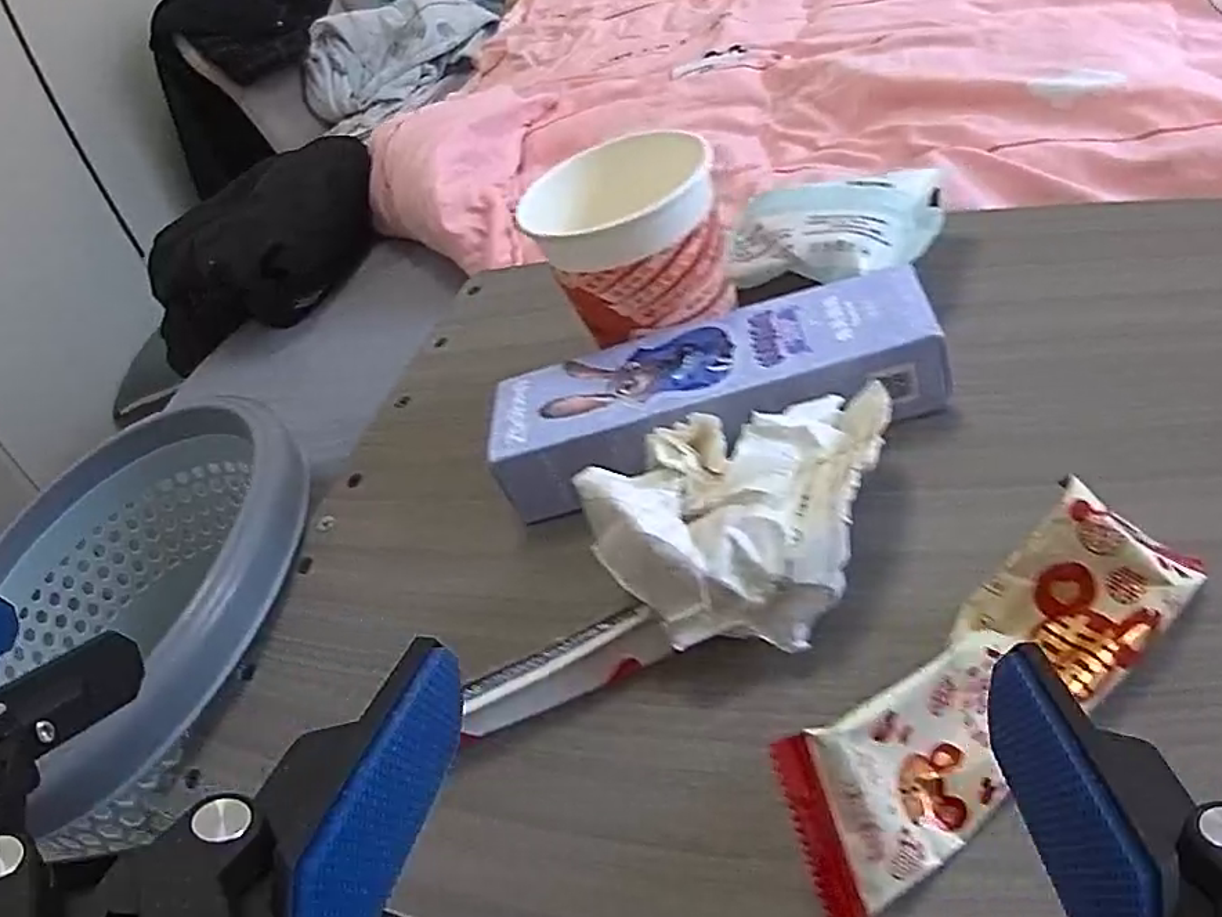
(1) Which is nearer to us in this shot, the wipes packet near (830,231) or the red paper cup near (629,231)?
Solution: Closer: the red paper cup
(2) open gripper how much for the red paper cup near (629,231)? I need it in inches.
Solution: Looks like 2.3 in.
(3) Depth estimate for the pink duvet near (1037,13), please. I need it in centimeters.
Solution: About 74.2 cm from the camera.
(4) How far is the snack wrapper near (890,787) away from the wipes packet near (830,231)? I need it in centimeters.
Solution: My estimate is 21.1 cm.
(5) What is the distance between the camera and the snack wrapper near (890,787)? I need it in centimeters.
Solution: 16.6 cm from the camera.
